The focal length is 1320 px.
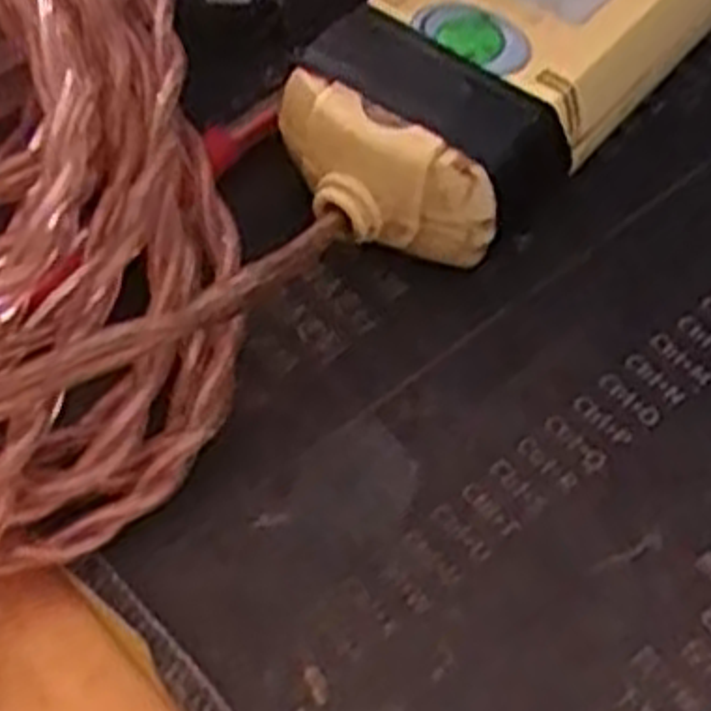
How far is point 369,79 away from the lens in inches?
10.98

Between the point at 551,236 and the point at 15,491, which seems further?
the point at 551,236

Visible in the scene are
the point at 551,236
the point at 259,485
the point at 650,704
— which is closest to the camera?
the point at 650,704

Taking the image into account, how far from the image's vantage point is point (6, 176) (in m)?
0.250

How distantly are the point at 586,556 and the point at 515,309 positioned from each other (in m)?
0.060

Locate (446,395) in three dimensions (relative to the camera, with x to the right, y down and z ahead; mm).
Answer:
(19, 8, 276)

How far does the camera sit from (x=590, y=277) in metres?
0.293

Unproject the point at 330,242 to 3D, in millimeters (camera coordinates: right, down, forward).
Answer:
(-5, -24, 279)

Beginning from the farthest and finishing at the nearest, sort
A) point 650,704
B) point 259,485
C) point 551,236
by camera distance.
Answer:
point 551,236
point 259,485
point 650,704

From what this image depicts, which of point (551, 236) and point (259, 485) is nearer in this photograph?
point (259, 485)

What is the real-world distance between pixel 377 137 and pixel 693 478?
0.306ft

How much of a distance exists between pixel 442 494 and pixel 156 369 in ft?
0.201

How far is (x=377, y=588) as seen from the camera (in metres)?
0.249

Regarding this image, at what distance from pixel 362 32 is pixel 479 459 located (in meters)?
0.096

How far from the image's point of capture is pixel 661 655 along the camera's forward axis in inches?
9.55

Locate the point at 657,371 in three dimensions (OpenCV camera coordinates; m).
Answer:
(0.063, 0.003, 0.278)

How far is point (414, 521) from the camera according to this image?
25.7cm

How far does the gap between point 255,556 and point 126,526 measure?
2.5 centimetres

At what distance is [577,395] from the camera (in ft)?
0.899

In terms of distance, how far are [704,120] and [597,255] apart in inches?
2.02

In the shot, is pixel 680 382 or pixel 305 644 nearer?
pixel 305 644

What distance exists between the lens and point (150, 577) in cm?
24.9

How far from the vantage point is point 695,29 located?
31.7cm
